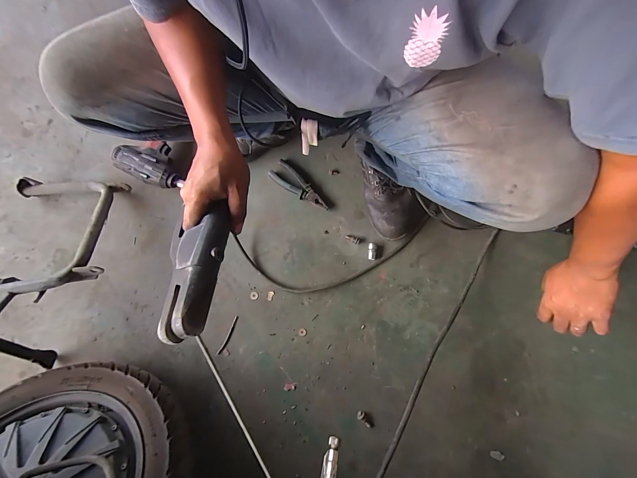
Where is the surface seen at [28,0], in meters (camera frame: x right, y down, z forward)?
(-0.842, -0.695, 0.811)

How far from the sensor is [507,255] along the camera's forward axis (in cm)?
67.4

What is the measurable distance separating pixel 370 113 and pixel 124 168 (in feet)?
1.908

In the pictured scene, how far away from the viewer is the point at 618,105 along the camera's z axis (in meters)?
0.214

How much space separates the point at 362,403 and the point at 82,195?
0.840m

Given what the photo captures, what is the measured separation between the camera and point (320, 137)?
1.643ft

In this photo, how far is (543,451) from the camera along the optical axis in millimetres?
588

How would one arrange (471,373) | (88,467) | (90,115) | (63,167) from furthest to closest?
(63,167), (471,373), (88,467), (90,115)

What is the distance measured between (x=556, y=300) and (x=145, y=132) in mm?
685

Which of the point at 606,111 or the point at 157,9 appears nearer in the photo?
the point at 606,111

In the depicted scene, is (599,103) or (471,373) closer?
(599,103)

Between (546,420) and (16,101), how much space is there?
1504 millimetres

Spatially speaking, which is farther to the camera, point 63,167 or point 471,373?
point 63,167

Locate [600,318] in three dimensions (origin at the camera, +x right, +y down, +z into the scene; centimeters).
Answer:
(41.3, 11.7, 40.9)

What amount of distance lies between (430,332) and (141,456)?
608 mm

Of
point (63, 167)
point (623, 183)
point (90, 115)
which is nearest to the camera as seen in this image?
point (623, 183)

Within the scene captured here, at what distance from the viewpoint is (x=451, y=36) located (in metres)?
0.235

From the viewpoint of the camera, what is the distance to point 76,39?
1.136ft

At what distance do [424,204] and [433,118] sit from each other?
34.9 cm

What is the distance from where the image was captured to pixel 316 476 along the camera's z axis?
569 millimetres

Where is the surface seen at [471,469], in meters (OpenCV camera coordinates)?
(0.316, 0.478, 0.578)

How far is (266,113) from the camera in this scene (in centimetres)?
49.0

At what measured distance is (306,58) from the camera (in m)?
0.311
